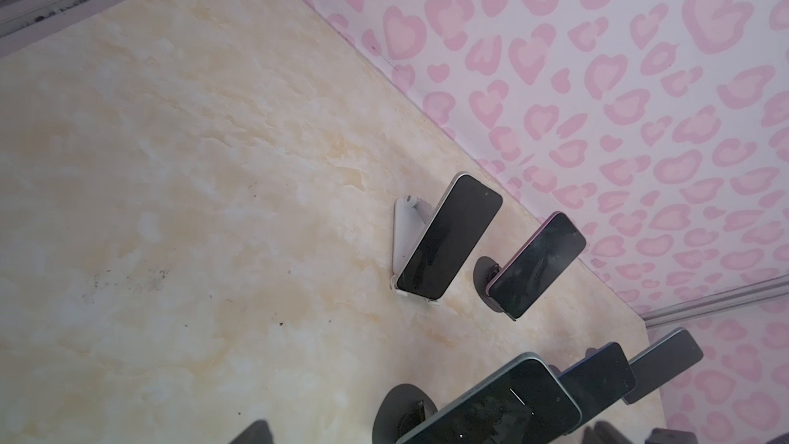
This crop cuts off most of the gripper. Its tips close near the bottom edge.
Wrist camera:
Where does the phone at pixel column 519, row 410 sit, left or right, with respect to the gripper? Answer: right
Is the round stand at pixel column 408, row 406 still farther away than 30 centimetres along the line the tool tip is pointing? Answer yes or no. Answer: No.
Based on this wrist cam shot, is the white stand at pixel column 412, row 209 left of where the TCP is now? Answer yes or no. Answer: Yes.
remaining fingertip advance to the white stand at pixel column 412, row 209? I need it in cm. Roughly is fine. Digits only. Answer: 37
How far ahead along the tool axis is the phone at pixel column 519, row 410 from the TCP? I need it in cm. Roughly is fine. Digits only. Answer: 11
Tell me whether the round stand at pixel column 408, row 406 is left or right of the end effector. Answer: left
